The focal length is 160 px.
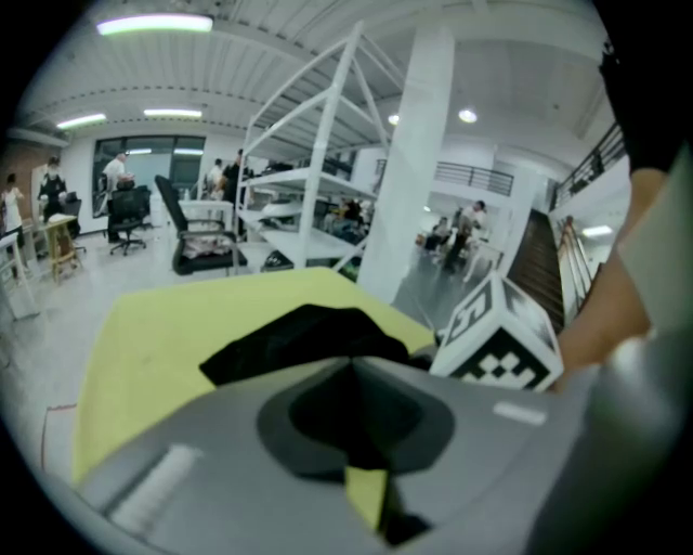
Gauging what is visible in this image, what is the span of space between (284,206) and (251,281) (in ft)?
3.171

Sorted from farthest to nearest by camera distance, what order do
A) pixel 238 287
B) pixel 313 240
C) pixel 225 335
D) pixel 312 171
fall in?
pixel 313 240 > pixel 312 171 > pixel 238 287 > pixel 225 335

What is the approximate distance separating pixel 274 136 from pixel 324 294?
4.965 ft

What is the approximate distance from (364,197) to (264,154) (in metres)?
1.529

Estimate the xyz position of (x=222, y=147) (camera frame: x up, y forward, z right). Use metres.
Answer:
(3.530, 3.049, -3.432)

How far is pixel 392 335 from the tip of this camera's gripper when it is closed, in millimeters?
256

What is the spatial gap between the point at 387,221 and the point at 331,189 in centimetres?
50.1

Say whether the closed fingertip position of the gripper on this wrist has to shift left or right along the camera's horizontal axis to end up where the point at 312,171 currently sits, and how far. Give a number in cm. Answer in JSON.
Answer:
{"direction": "left", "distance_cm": 16.7}

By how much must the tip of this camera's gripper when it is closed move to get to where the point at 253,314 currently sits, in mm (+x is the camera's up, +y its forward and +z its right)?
(-22, 185, -198)

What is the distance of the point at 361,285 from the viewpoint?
3.671 feet

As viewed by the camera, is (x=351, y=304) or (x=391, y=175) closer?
(x=351, y=304)

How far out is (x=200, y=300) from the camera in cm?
27.8

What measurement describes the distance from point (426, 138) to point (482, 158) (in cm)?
619.8

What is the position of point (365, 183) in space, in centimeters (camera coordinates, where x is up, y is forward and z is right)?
(425.9, 677.1, 76.7)

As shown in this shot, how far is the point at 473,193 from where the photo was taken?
442.7cm

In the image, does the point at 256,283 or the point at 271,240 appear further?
the point at 271,240

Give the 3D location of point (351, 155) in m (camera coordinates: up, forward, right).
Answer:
(5.505, 6.338, 0.127)

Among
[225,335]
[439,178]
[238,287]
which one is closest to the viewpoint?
[225,335]

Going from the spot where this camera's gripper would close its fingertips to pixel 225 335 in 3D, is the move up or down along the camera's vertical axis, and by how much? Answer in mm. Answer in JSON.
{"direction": "down", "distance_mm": 47}

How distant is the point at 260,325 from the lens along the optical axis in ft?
0.908

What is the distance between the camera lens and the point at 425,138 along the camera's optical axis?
0.682 m

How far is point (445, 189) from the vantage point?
503.4cm

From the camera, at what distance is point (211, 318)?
0.253 m

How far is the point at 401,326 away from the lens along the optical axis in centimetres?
37.0

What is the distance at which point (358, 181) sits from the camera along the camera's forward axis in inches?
259.93

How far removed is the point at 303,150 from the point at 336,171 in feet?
18.763

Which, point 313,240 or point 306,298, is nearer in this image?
point 306,298
